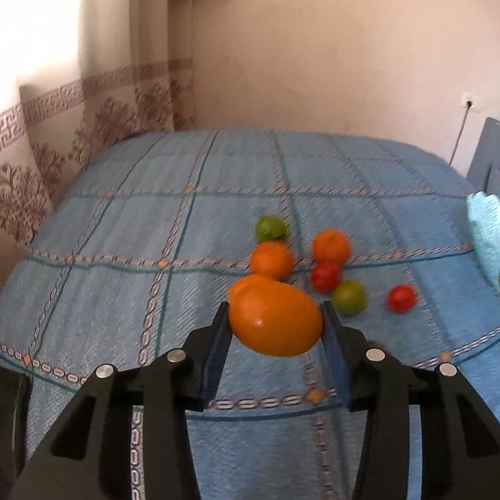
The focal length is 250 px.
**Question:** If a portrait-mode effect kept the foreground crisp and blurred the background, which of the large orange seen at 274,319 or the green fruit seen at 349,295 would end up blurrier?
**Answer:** the green fruit

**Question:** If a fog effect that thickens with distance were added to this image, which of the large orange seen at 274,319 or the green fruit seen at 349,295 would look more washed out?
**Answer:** the green fruit

